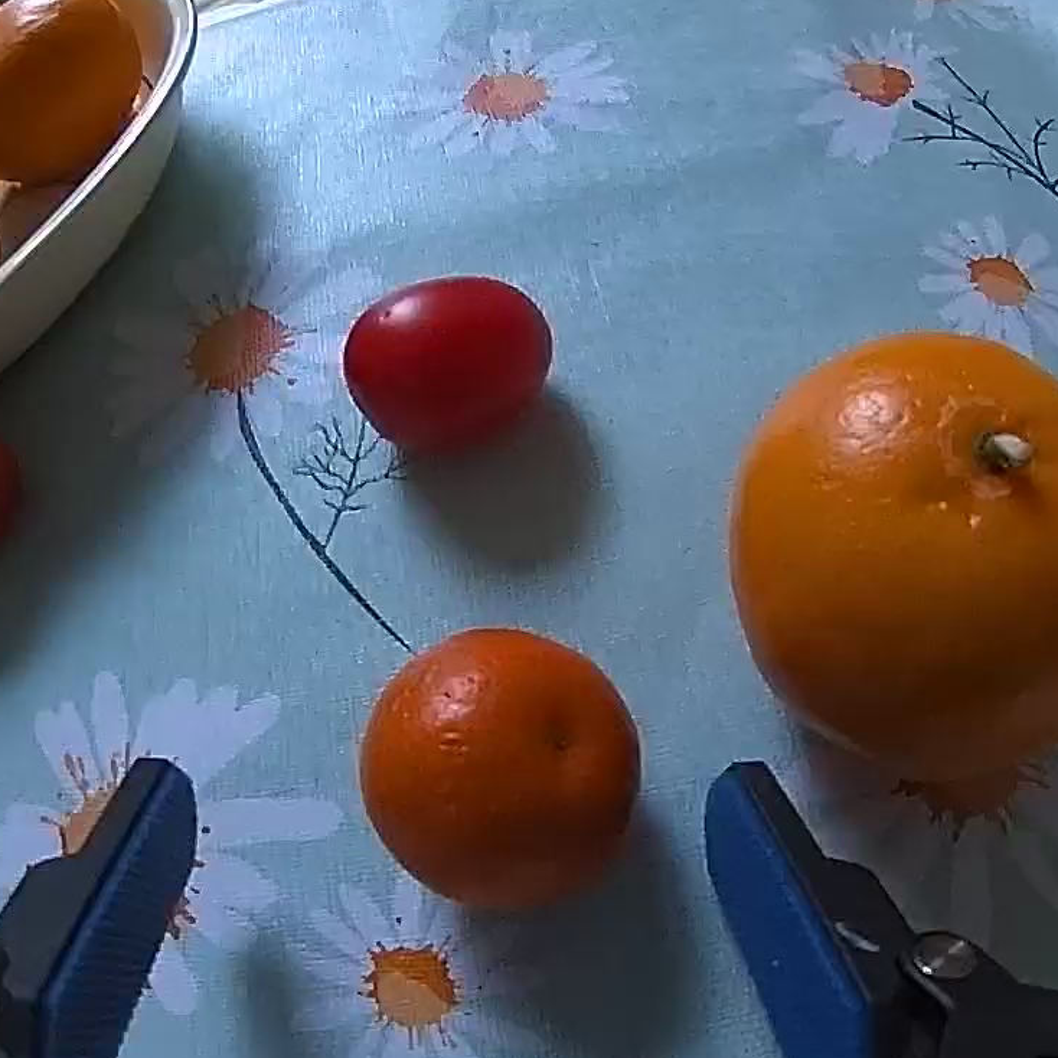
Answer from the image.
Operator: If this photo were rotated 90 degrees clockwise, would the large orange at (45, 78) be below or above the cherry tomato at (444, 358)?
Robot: above
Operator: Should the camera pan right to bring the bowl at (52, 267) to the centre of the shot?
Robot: no
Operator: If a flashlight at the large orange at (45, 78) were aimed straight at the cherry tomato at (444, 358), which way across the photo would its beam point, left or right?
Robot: right
